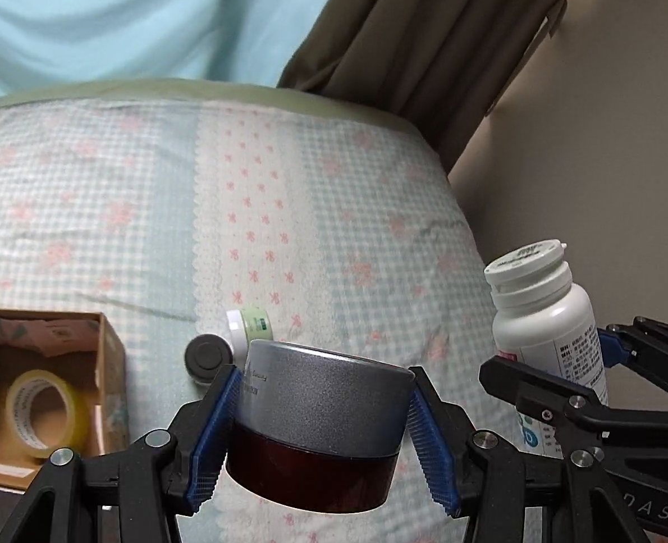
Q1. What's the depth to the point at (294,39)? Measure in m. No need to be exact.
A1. Approximately 0.75 metres

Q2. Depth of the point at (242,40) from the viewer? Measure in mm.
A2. Approximately 724 millimetres

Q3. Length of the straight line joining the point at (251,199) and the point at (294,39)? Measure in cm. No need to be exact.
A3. Approximately 56 centimetres

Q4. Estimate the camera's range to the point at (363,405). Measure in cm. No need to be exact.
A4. Approximately 8 centimetres

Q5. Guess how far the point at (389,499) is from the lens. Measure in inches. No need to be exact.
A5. Approximately 14 inches

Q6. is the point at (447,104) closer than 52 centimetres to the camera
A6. No

